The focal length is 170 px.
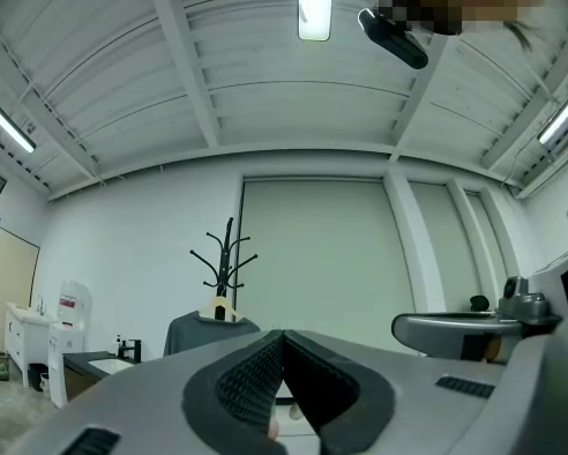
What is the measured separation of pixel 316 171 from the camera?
1.818m

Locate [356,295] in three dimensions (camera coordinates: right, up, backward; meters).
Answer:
(0.601, -0.550, -1.310)

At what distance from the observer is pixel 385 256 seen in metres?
1.459

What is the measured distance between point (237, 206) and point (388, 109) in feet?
5.891

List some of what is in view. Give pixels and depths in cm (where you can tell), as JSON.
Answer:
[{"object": "garment", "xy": [208, 332]}, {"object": "rack", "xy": [225, 262], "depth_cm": 94.3}]

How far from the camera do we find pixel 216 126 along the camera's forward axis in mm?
1536

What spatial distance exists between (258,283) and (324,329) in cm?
65.2

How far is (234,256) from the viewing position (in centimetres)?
142.8

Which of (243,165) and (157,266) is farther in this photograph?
(243,165)

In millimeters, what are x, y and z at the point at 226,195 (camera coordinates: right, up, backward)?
(-537, 306, -1596)

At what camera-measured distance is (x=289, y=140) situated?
5.378 ft

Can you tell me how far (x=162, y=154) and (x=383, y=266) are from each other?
8.454 ft

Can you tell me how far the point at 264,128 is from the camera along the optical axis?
170.2cm

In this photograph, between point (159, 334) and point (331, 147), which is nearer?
point (159, 334)

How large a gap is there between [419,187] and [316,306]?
6.087ft

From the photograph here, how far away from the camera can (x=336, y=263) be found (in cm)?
143.6

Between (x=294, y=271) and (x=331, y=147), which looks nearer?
(x=294, y=271)

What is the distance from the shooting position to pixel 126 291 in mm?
1199
